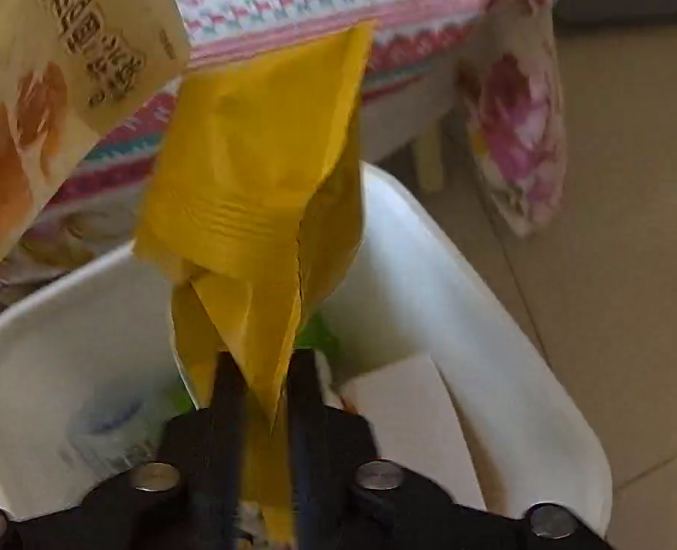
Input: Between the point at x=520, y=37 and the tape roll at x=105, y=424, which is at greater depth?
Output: My answer is the point at x=520, y=37.
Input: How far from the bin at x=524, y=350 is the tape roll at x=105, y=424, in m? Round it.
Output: Close to 0.21 m.
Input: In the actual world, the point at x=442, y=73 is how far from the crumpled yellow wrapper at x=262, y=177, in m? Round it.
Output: 0.34 m or so.
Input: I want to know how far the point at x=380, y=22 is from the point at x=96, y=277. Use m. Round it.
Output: Looks like 0.18 m.
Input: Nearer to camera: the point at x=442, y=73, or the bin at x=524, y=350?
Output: The nearer one is the bin at x=524, y=350.
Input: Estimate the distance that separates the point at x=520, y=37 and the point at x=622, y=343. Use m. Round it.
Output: approx 0.33 m
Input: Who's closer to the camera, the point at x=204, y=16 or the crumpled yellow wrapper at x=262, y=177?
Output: The crumpled yellow wrapper at x=262, y=177, it seems.
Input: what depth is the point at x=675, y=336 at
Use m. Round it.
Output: Somewhere near 0.51 m.
